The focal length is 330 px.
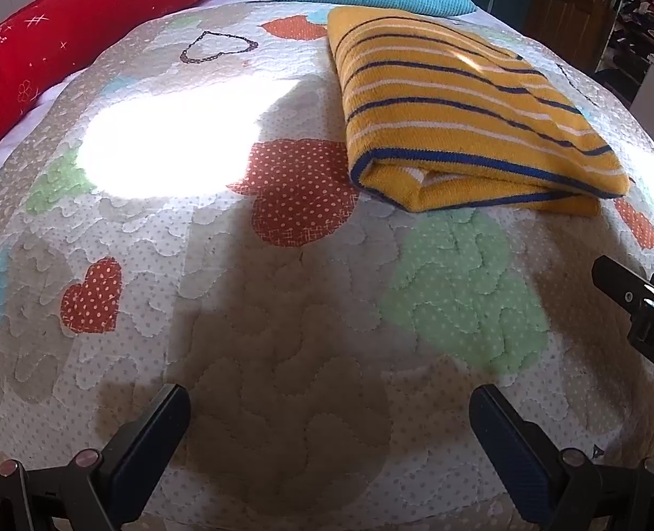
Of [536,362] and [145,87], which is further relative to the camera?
[145,87]

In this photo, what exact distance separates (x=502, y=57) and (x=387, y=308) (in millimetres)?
258

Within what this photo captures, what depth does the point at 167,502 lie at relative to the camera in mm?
90

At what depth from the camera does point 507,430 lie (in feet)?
0.253

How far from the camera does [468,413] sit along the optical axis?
0.115 m

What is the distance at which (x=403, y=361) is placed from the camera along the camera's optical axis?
12.6 centimetres

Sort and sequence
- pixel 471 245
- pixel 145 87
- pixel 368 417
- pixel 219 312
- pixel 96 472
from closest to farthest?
pixel 96 472
pixel 368 417
pixel 219 312
pixel 471 245
pixel 145 87

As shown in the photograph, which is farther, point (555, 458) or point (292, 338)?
point (292, 338)

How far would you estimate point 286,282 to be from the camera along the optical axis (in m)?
0.146

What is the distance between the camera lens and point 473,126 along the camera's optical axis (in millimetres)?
159

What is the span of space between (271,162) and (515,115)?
0.165 m

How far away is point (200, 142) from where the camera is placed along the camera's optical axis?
0.214m

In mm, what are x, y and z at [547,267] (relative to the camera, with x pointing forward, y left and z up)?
(158, -125, 1)

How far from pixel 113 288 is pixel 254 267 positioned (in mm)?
74

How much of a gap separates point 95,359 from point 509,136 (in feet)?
0.802

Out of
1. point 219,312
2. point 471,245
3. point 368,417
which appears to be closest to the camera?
point 368,417

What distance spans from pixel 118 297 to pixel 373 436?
0.430 feet

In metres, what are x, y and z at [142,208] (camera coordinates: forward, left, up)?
(0.175, 0.110, 0.036)

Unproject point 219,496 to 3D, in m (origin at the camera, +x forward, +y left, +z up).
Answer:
(0.094, 0.040, -0.083)

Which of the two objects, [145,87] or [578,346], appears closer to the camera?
[578,346]

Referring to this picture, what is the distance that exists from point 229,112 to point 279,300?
178 millimetres

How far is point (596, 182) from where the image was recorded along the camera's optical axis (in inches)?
6.58

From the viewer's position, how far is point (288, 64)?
29.9cm
